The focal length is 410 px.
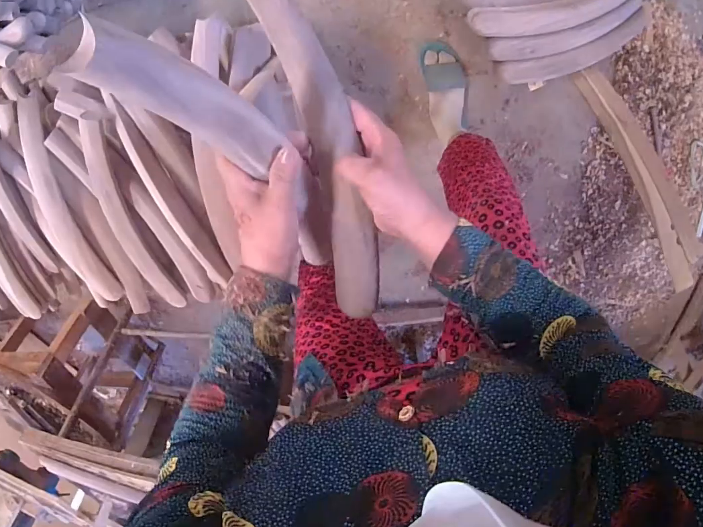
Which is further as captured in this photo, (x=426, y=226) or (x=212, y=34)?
(x=212, y=34)

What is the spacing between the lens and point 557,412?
0.22 m

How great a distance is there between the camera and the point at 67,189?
571mm

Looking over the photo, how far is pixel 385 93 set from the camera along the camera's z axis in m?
0.96

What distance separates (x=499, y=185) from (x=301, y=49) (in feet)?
1.34

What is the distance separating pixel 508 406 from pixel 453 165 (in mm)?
607

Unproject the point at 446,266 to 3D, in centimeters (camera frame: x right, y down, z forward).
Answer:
(8.7, 0.4, 36.9)

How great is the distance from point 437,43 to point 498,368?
82.4cm

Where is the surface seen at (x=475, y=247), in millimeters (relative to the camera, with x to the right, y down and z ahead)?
(112, -12, 360)

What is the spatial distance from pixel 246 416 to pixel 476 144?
2.183 feet

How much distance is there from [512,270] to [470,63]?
2.462 ft

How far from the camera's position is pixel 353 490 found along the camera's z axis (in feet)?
0.72

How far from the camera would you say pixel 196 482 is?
264 mm

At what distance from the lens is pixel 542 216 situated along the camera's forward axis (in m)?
1.20

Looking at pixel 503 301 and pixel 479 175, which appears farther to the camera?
pixel 479 175

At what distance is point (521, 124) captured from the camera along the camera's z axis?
1.02 m

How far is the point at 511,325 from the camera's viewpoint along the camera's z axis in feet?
1.18

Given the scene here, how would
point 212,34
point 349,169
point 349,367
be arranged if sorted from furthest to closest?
point 349,367, point 212,34, point 349,169

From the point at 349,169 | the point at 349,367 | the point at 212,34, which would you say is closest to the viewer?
the point at 349,169

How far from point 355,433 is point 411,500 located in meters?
0.07

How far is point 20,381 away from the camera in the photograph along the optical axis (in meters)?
1.04

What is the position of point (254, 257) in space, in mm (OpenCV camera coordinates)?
(-85, -5, 356)

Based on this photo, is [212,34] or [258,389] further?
[212,34]
